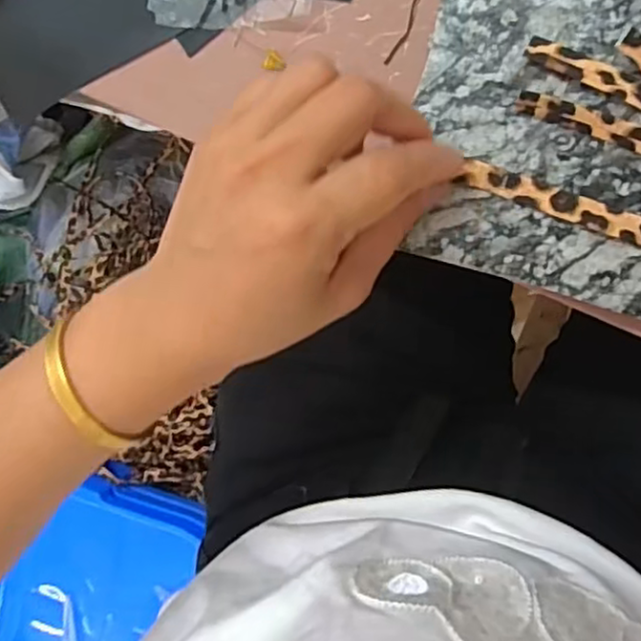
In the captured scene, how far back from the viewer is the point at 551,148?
0.813ft

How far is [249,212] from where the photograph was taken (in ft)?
0.677

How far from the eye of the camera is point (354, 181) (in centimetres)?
20.7

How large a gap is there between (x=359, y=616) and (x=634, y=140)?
19.8cm

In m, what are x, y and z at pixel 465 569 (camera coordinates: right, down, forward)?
(0.062, 0.099, 0.285)

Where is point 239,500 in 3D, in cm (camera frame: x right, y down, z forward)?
(-4.6, 10.8, 45.5)

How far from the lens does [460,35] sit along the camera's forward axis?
0.817 ft

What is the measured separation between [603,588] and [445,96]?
8.76 inches

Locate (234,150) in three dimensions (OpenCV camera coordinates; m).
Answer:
(-0.027, -0.057, 0.216)

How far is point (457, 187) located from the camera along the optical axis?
262 mm

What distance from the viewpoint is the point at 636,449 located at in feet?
1.198

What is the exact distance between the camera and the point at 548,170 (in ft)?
0.821

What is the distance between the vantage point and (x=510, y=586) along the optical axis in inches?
10.76

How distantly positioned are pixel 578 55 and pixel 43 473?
250mm

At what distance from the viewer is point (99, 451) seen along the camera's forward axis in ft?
0.870
